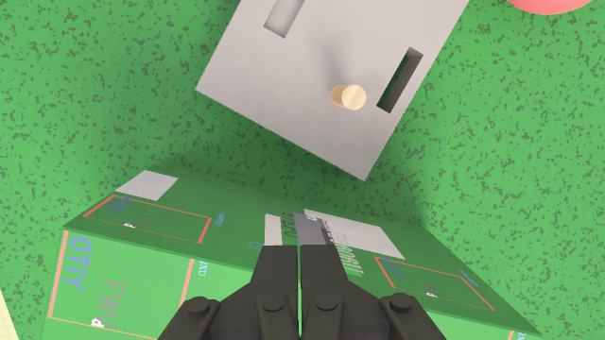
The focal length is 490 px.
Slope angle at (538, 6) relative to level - 80°
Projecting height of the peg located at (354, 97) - 1.8 in
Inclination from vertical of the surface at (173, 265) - 90°
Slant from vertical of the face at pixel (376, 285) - 0°
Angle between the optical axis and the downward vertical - 10°
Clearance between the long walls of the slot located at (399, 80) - 0.4 in
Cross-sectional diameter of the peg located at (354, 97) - 0.5 in
